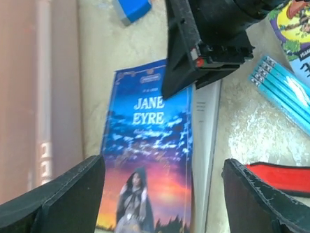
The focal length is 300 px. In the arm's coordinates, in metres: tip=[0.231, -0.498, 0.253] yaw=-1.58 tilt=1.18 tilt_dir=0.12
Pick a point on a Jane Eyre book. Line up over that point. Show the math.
Jane Eyre book: pixel (147, 120)
Spot straight below the gripper: (229, 193)
Error right in the picture ≈ -0.089 m
Error up in the picture ≈ 0.085 m
Picture right, in the arm's axes = (cos(yaw), sin(yaw)) = (cos(-1.58), sin(-1.58)) = (-0.009, -1.000)
Picture up, in the arm's axes = (-sin(yaw), cos(yaw)) = (1.000, -0.009)
Move = error right × picture right + error up × picture up = -0.089 × (-0.009, -1.000) + 0.085 × (1.000, -0.009) = (0.086, 0.088) m
New position = tip + move = (0.231, -0.498) + (0.086, 0.088) = (0.317, -0.410) m
Length of the move = √(0.086² + 0.088²) = 0.123 m
Lined up before moving (within 0.02 m)? 0.123 ≥ 0.02, so no
